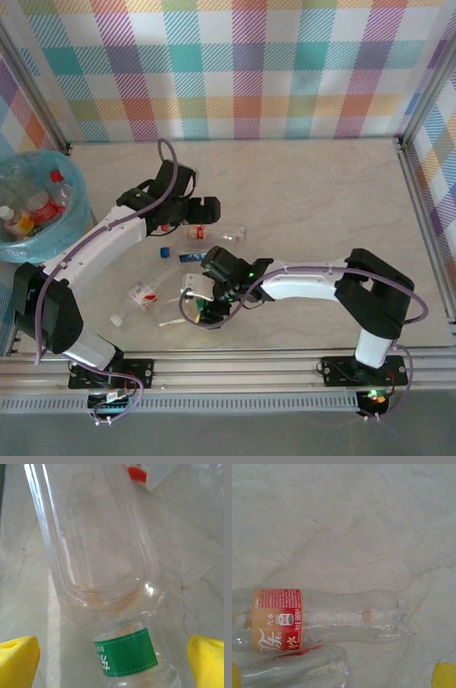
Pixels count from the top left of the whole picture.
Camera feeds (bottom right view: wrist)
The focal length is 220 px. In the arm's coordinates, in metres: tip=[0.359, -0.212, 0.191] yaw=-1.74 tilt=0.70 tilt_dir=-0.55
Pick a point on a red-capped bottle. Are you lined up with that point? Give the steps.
Red-capped bottle: pixel (299, 620)
Where the gripper would land if lowered straight down: (296, 652)
Offset right in the image ≈ -0.001 m
Offset up in the image ≈ 0.030 m
Image right, in the arm's axes = (cos(yaw), sin(yaw)) = (cos(-1.74), sin(-1.74)) = (-0.168, -0.986)
Image up, in the arm's axes = (-sin(yaw), cos(yaw)) = (0.986, -0.168)
Move = offset right × image right + offset up × image up = -0.001 × (-0.168, -0.986) + 0.030 × (0.986, -0.168) = (0.030, -0.004) m
Goal = tip + move = (0.359, -0.212) + (0.030, -0.004) = (0.389, -0.216) m
Distance to move = √(0.030² + (-0.004)²) = 0.030 m
Lined up (within 0.02 m)? 0.030 ≥ 0.02, so no
